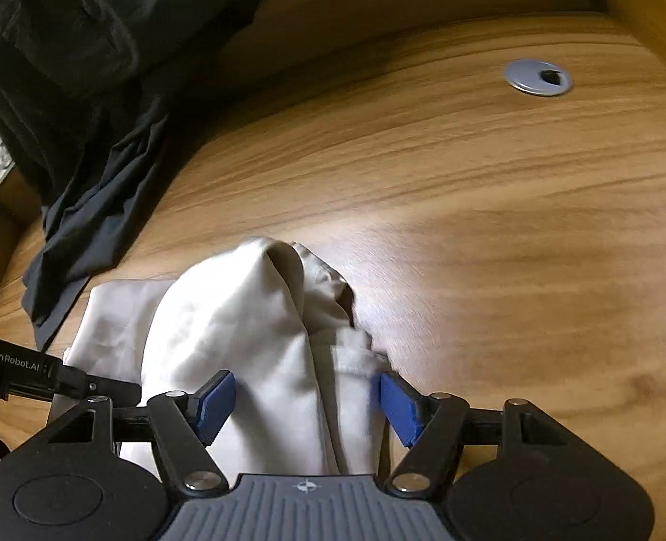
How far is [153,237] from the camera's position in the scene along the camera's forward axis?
0.328 m

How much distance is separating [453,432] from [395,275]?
0.139 m

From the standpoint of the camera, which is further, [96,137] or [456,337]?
[96,137]

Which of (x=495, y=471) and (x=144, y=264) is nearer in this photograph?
(x=495, y=471)

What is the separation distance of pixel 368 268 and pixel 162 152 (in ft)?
1.070

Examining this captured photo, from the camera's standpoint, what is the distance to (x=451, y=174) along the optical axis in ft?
0.746

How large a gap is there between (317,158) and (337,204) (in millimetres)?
58

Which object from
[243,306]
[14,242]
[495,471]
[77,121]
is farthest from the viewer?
[14,242]

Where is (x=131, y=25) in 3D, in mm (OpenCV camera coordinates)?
(-200, -261, 261)

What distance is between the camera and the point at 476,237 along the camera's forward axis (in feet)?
0.651

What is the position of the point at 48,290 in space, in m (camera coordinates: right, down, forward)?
(-0.374, 0.019, 0.363)

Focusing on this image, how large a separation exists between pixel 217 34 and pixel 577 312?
1.337 ft

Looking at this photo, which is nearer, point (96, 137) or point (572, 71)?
point (572, 71)

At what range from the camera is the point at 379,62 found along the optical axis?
1.104ft

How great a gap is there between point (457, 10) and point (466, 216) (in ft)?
1.000

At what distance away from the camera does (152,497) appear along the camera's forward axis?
45 mm

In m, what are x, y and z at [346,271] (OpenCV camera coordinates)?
(0.008, 0.001, 0.221)

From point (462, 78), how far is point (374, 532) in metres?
0.332

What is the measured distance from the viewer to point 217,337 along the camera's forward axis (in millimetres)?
141

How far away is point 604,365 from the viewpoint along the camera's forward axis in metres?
0.134

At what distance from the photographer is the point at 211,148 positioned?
36.7 centimetres

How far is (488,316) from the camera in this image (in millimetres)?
173

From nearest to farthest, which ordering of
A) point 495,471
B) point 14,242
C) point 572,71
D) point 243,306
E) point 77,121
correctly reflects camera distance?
point 495,471, point 243,306, point 572,71, point 77,121, point 14,242
